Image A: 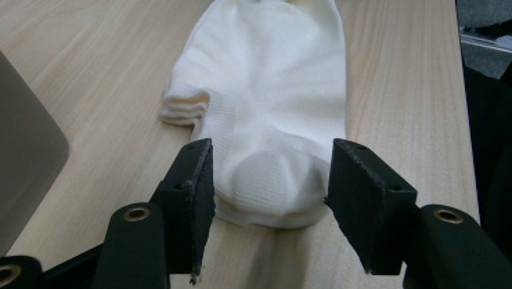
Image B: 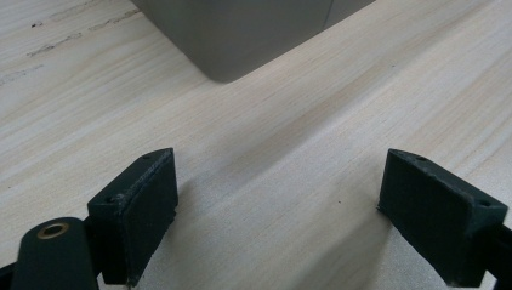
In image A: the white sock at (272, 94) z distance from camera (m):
0.148
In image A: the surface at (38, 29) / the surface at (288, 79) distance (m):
0.159
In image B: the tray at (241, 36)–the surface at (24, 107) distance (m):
0.112
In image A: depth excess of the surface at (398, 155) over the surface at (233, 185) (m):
0.027
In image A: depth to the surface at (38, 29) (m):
0.180
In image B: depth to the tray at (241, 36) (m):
0.112
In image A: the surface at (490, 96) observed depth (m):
0.270
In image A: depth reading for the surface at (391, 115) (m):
0.160
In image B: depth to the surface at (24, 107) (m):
0.128
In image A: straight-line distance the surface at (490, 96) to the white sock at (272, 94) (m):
0.234
